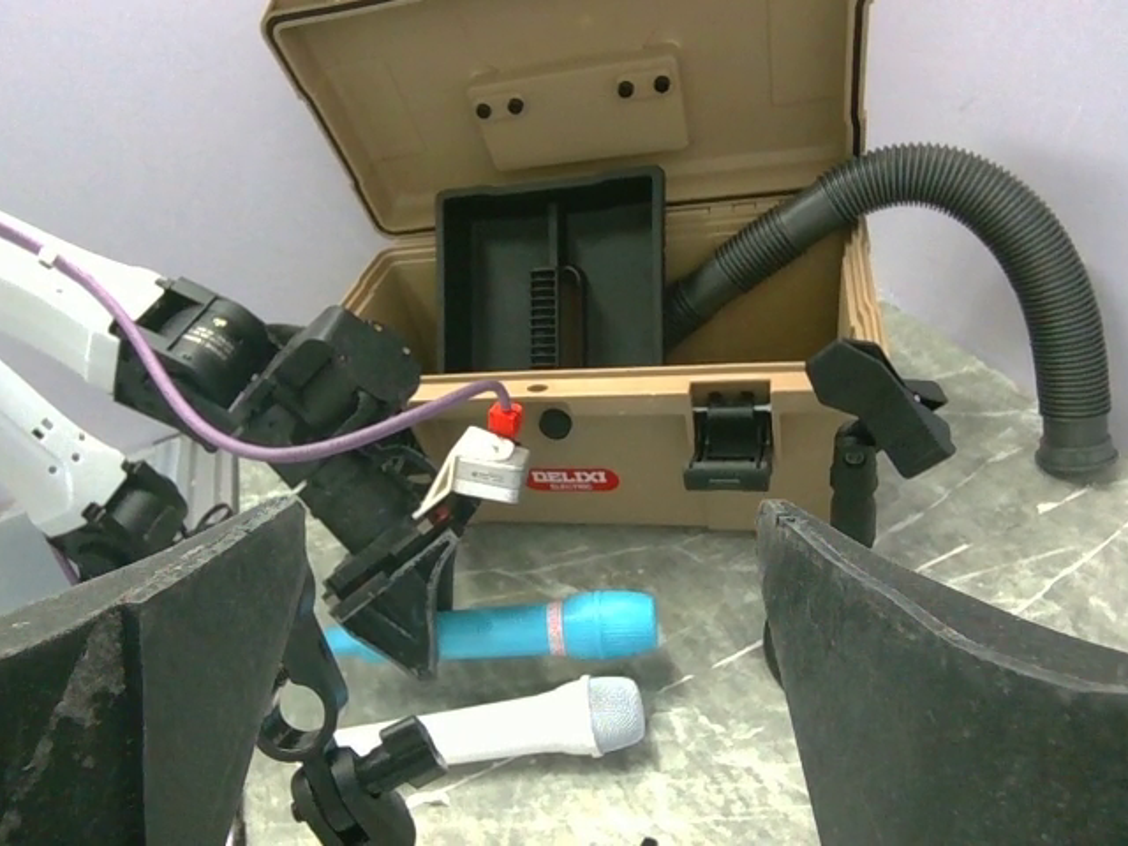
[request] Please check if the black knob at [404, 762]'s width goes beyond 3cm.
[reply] Nope.
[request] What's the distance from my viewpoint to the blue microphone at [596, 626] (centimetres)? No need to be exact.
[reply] 49cm.
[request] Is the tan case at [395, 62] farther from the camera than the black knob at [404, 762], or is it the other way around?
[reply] The tan case.
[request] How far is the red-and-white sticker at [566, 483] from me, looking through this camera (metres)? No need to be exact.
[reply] 0.61m.
